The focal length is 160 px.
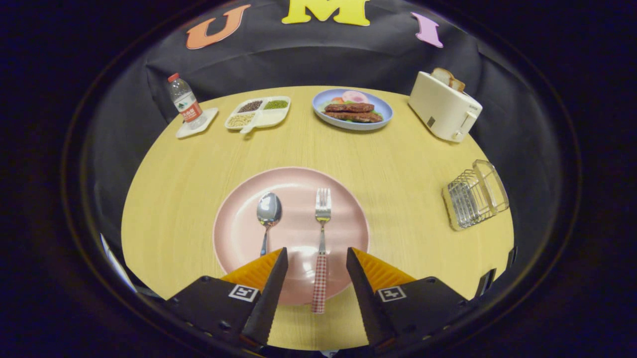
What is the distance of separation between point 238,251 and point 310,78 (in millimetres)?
700

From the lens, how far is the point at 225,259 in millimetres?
151

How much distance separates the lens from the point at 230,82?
464 mm

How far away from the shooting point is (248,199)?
21.0cm

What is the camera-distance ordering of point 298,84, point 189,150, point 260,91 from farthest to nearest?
point 298,84 → point 260,91 → point 189,150

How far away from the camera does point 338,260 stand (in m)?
0.174

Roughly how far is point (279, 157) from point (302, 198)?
10.3 centimetres

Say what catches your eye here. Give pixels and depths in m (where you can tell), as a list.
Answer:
- fork [322, 233]: 0.195 m
- wire cutlery holder [475, 195]
- cream toaster [444, 107]: 0.253 m
- pink plate [343, 209]: 0.209 m
- spoon [268, 211]: 0.199 m
- water bottle [184, 102]

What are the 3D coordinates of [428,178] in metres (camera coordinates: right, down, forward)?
(0.202, -0.009, 0.261)

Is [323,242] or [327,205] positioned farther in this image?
[327,205]

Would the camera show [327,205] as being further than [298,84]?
No

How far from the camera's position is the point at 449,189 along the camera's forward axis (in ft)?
0.716

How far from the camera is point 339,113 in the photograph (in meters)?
0.315

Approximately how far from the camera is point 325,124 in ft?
1.087

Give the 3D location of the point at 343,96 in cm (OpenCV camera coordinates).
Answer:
(5.8, -27.8, 38.7)

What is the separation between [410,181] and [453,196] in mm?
91

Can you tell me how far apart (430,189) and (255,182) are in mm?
296

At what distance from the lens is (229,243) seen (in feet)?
0.558
